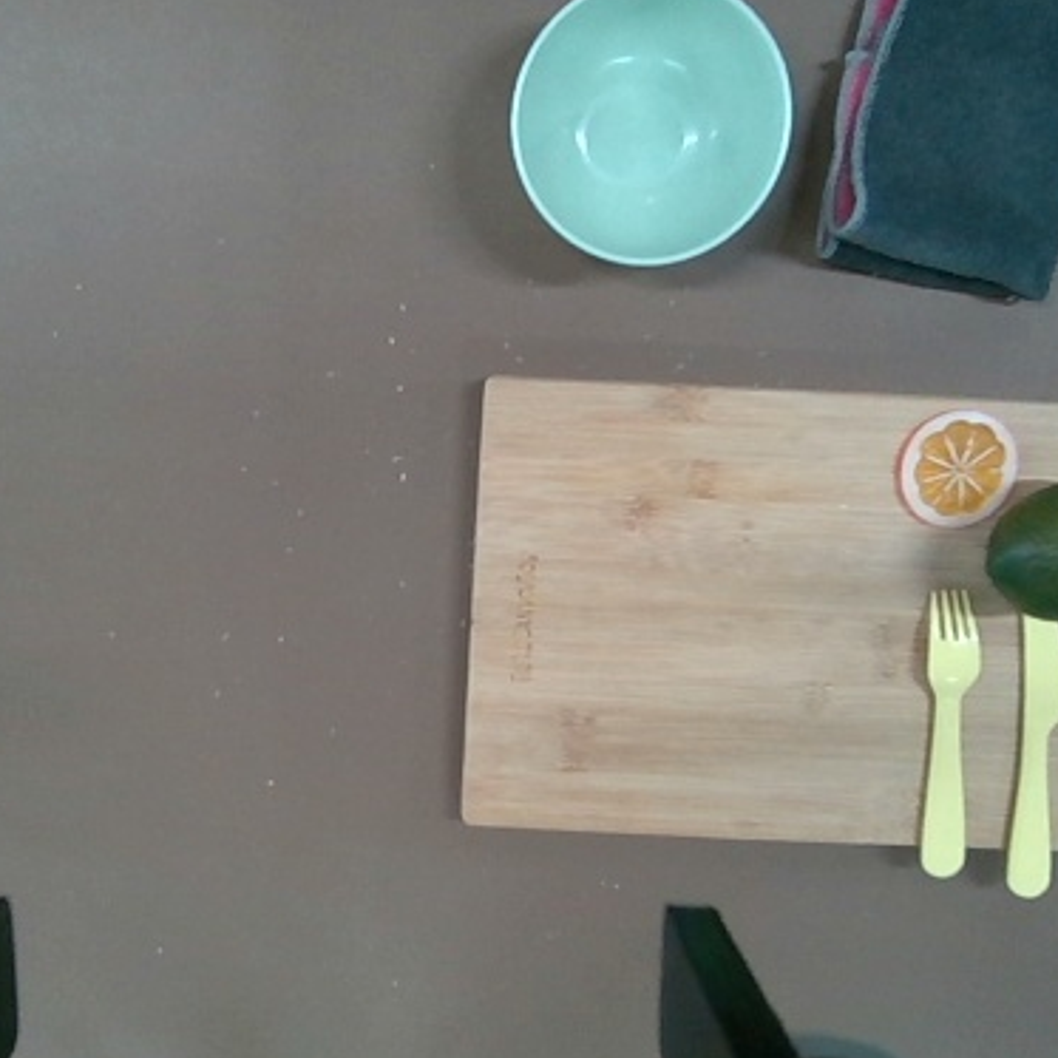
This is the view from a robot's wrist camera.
If we cropped this photo down to only its right half, would the orange slice at 960,458 still be in it?
Answer:
yes
If a grasp were aimed at the exact centre of this view, on which side of the gripper would the orange slice at 960,458 be, right or left?
Answer:
right
If every pixel's y were replaced by height minus y, which side would the cutting board at 707,571 land on, right or left?
Answer:
right
Which half of the photo, left or right, would you crop off to keep the part of the cutting board at 707,571?
Answer:
left
